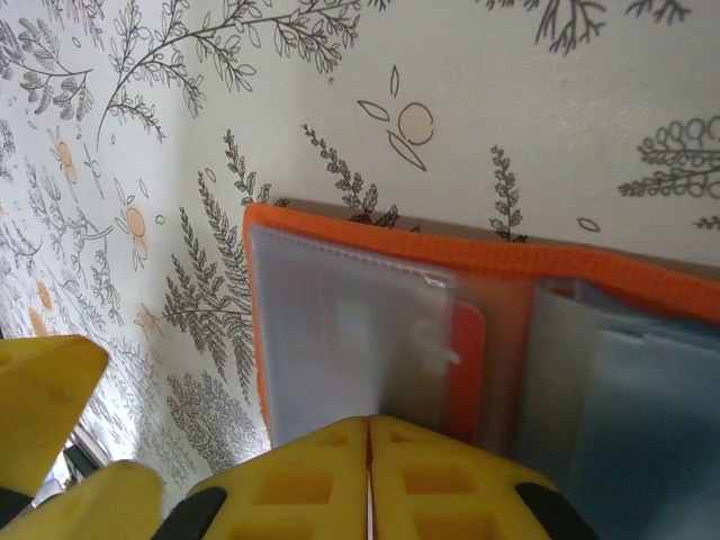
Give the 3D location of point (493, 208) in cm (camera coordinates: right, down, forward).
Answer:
(2.2, -1.0, 7.4)

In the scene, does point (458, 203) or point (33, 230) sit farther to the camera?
point (33, 230)

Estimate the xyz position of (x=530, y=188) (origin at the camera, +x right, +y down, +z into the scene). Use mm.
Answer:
(26, -13, 69)

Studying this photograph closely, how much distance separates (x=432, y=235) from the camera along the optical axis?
0.251ft

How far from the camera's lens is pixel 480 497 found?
0.061m

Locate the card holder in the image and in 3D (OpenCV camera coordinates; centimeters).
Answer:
(338, 326), at (-0.5, 1.2, 9.4)

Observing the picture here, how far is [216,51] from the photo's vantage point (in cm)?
10.6

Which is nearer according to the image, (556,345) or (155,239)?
(556,345)

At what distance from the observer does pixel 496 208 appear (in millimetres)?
74

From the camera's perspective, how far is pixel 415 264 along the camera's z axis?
77 millimetres

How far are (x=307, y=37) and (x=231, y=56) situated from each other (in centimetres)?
2.6

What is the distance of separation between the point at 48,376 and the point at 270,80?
0.131 m

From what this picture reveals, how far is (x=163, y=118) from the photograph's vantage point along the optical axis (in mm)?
129

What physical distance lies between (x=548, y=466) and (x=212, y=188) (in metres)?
0.106

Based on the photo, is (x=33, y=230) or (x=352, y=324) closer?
(x=352, y=324)

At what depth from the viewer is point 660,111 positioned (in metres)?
0.056

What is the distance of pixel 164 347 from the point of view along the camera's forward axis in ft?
0.593
